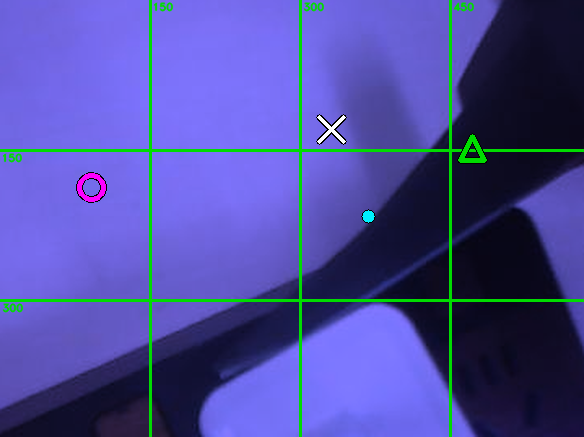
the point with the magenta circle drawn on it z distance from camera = 0.191 m
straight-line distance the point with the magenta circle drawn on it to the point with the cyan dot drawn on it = 0.075 m
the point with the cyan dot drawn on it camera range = 0.206 m
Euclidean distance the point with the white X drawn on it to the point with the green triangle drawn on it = 0.088 m
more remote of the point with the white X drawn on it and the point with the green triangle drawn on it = the point with the white X drawn on it
